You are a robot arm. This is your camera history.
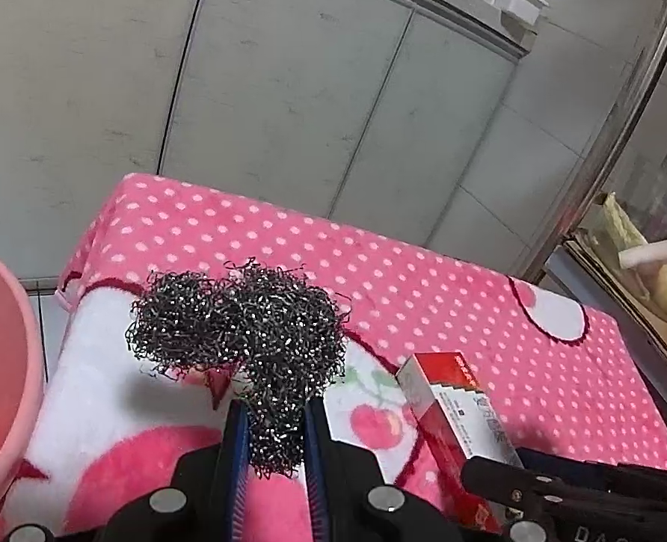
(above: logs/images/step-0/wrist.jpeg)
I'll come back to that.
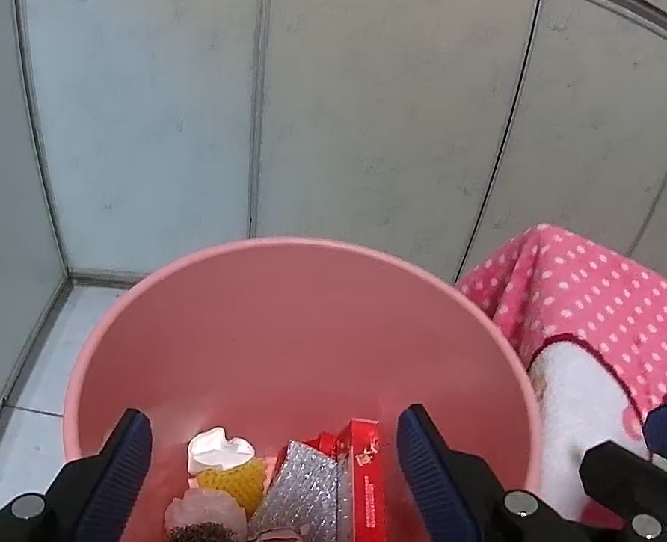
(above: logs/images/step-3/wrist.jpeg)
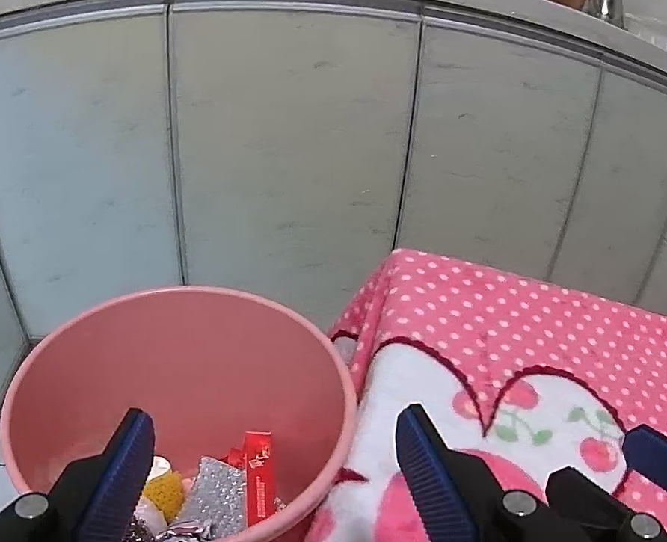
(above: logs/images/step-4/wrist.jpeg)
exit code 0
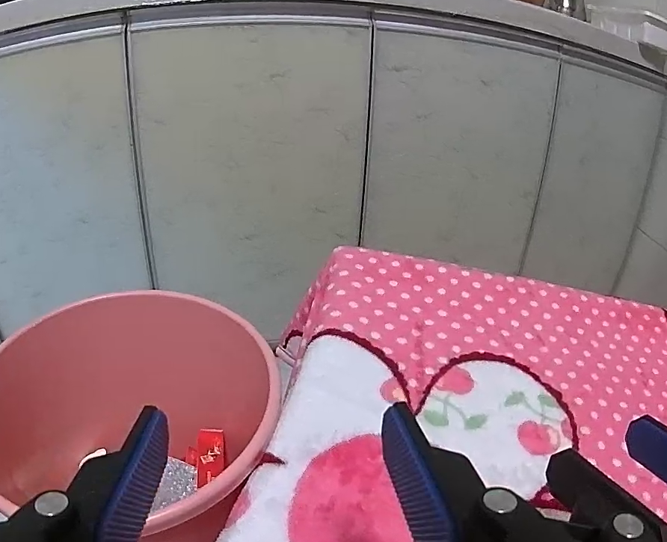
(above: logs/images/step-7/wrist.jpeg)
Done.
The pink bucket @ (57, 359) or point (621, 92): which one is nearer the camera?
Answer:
the pink bucket @ (57, 359)
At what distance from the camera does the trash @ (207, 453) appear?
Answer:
37.3 centimetres
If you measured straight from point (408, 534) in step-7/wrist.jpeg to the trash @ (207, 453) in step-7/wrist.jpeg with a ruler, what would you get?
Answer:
22.7 centimetres
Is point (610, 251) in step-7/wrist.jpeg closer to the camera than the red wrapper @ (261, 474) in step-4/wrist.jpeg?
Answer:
no
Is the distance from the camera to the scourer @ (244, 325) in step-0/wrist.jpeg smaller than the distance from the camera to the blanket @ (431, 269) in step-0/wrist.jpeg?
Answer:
yes
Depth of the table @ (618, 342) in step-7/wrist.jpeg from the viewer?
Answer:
35.5 centimetres
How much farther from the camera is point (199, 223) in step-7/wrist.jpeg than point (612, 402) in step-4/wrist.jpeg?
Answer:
50.1 centimetres
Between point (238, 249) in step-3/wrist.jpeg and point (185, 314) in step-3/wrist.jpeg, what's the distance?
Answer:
5.0 centimetres
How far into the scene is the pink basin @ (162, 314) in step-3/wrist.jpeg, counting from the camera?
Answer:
24.5 centimetres
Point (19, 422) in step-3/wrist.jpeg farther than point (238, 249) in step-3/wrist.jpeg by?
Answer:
33.0 centimetres
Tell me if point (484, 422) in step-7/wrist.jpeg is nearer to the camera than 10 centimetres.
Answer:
no
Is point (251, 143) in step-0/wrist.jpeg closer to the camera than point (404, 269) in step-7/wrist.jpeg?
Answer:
no
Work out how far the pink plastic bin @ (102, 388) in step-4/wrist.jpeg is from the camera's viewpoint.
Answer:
32.7 centimetres
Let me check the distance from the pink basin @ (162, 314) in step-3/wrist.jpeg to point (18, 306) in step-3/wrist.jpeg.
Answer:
58.2 centimetres
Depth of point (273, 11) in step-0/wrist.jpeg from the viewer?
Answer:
64.7 centimetres
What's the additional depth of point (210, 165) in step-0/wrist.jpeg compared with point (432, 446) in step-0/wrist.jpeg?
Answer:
54.3 centimetres
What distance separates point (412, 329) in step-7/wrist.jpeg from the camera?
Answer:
35.2 centimetres
